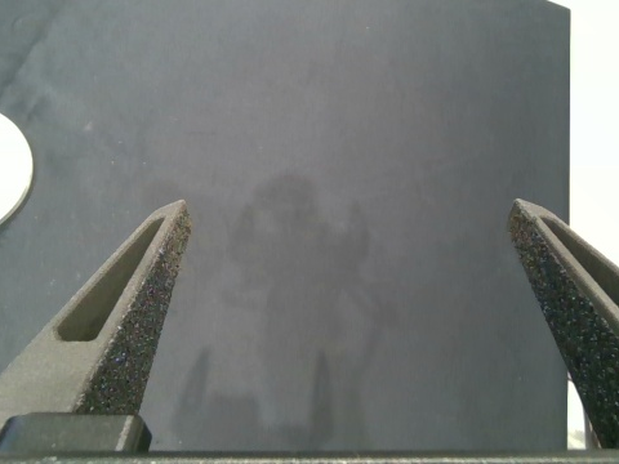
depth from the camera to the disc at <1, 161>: Approximately 37.0cm.
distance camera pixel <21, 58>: Approximately 41.3cm.
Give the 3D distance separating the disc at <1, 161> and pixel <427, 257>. Approximately 40.9cm.
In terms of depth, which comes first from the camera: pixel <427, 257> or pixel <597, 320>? Pixel <597, 320>.
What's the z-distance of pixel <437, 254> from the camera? Approximately 43.3cm.
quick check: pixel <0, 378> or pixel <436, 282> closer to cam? Pixel <0, 378>.
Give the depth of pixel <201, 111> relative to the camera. Approximately 43.2cm.
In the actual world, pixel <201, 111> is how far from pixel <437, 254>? Approximately 28.5cm.
